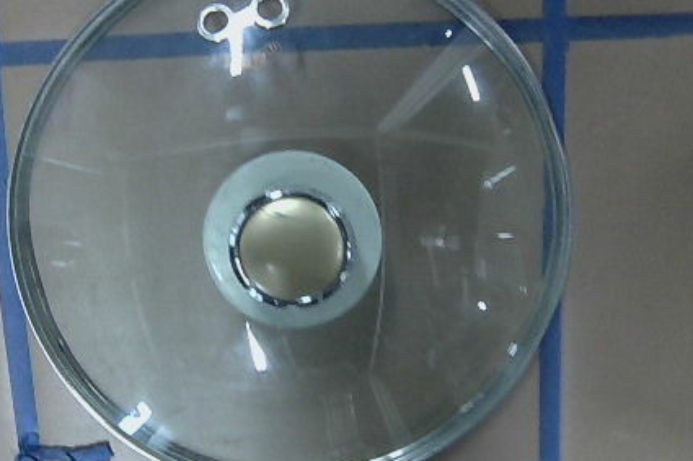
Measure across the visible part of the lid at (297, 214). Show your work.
Physical span ~ 24.2 cm
Endpoints: (10, 214), (568, 214)
Span in the image = 568 - 10 = 558 px
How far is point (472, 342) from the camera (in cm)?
34.1
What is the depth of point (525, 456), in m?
0.351
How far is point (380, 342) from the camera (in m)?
0.340
